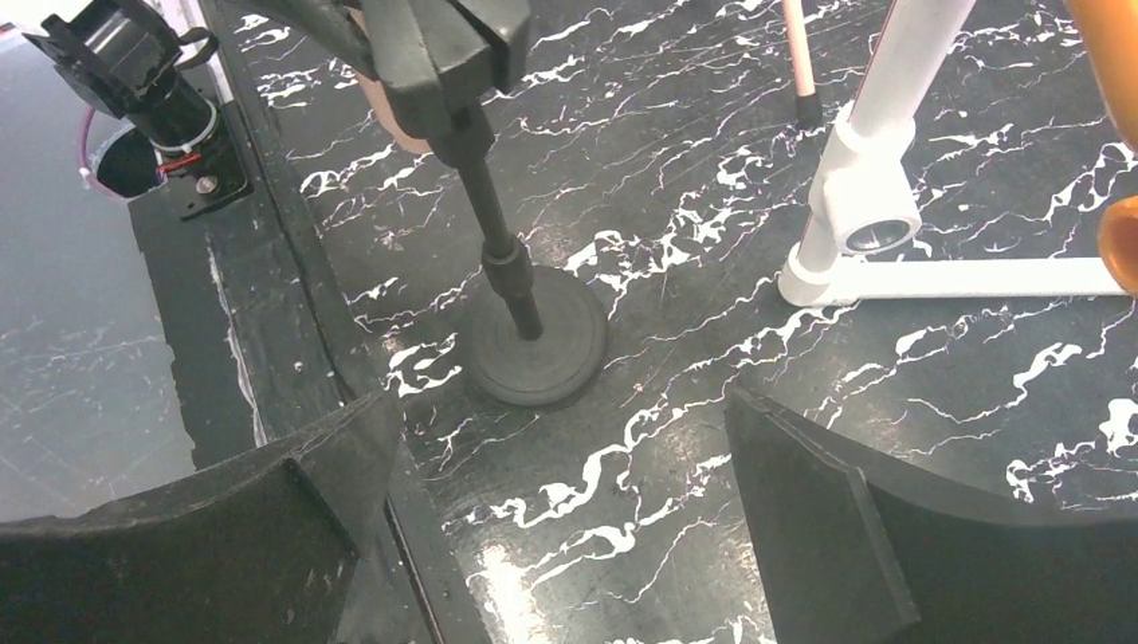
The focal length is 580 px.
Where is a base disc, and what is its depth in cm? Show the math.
Location: (532, 372)
Edge pixels: (468, 375), (602, 306)
Size in the image = √((602 − 468)² + (375 − 306)²) = 151 px
Physical size ≈ 10.9 cm
Distance from the camera = focal length × physical size / size in the image = 580 × 10.9 / 151 = 41.9 cm
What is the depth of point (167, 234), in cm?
51.9
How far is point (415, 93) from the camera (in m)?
0.149
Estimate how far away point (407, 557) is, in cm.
38.6
